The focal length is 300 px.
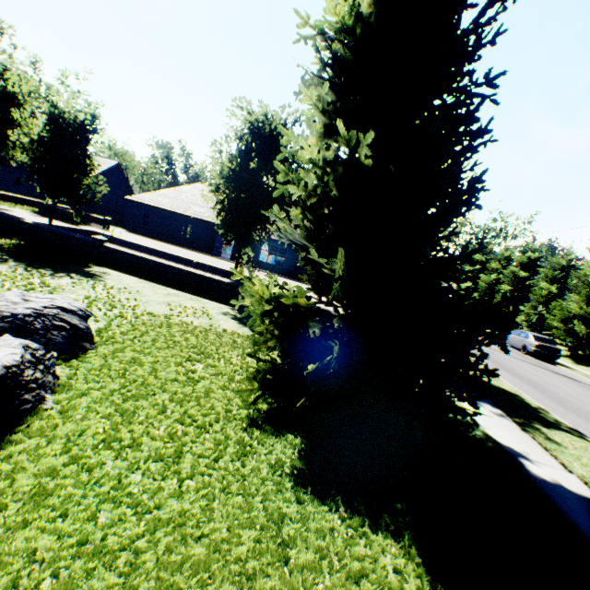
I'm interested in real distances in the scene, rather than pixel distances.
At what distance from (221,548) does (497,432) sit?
236 inches

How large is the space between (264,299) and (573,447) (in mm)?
7458

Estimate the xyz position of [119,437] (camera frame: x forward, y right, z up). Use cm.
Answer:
(314, -187, -152)

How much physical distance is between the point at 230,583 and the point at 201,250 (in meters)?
32.5

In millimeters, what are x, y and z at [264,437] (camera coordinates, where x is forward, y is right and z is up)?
(3840, -402, -1854)

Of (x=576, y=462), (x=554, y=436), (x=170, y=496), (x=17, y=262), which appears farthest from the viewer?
(x=17, y=262)

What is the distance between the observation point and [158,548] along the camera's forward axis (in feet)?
7.27

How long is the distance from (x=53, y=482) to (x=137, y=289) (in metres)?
7.98

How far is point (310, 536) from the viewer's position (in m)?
2.66

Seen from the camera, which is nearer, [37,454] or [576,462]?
[37,454]

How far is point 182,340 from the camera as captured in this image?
636 cm

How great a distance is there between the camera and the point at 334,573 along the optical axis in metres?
2.38

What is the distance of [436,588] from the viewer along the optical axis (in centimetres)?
252

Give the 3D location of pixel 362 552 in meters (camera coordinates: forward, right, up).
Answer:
(2.71, 0.62, -2.36)

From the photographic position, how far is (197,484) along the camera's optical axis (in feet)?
9.41

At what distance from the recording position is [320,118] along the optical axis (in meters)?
4.93

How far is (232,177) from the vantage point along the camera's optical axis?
11891 mm

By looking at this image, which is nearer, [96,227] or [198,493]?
[198,493]

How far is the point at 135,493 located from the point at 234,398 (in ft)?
6.63

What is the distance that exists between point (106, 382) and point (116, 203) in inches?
1750

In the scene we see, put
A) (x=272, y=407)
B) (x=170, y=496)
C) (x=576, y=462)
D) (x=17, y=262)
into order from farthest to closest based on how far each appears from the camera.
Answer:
1. (x=17, y=262)
2. (x=576, y=462)
3. (x=272, y=407)
4. (x=170, y=496)

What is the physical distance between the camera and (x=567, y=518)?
3.88 metres

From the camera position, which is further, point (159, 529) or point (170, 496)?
point (170, 496)
